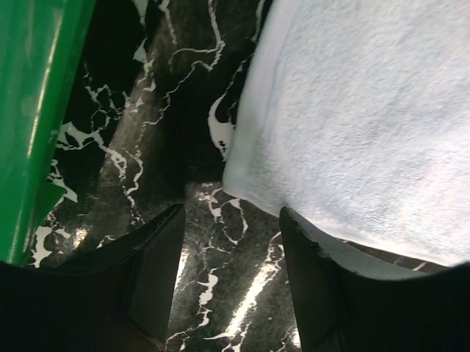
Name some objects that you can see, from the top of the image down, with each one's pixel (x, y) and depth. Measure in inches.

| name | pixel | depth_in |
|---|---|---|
| green plastic container | [42, 41] | 2.5 |
| white cloth | [354, 115] | 5.9 |

